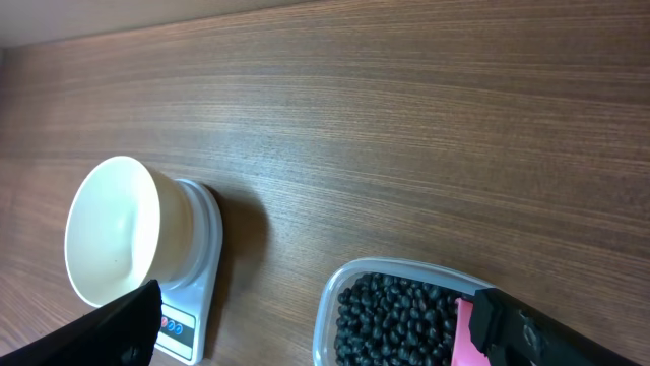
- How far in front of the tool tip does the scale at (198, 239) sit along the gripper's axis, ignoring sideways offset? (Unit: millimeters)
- 251 millimeters in the pointing direction.
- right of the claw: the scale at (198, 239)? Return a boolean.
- False
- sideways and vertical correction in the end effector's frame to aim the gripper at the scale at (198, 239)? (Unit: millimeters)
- It's 147 millimeters left and 150 millimeters down.
